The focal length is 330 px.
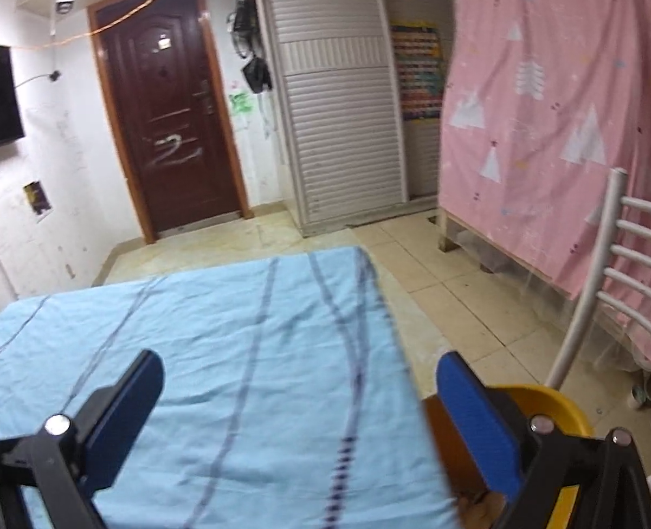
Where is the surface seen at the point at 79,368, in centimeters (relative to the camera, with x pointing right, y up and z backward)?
(-24.2, -10.5, -25.5)

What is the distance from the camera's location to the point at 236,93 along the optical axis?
2.186m

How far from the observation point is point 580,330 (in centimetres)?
41.0

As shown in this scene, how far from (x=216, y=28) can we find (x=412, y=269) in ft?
7.013

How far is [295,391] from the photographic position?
0.229 meters

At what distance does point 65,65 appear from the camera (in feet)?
5.240

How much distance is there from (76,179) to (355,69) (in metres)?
2.070

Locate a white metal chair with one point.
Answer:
(607, 234)

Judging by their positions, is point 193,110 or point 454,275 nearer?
point 454,275

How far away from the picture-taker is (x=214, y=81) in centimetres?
210.0

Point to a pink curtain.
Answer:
(592, 86)

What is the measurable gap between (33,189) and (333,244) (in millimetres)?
1866

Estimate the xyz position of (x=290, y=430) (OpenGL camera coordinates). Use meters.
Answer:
(-0.021, -0.109, -0.199)

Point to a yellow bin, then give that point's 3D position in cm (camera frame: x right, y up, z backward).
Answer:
[562, 411], at (26.9, -16.2, -27.6)

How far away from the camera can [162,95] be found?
206.9 cm

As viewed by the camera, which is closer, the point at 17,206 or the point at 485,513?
the point at 485,513

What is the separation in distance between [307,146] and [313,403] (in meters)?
1.893

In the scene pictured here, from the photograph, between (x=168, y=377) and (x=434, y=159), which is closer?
(x=168, y=377)

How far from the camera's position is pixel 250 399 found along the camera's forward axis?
0.735 feet

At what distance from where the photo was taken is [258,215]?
268.1 centimetres
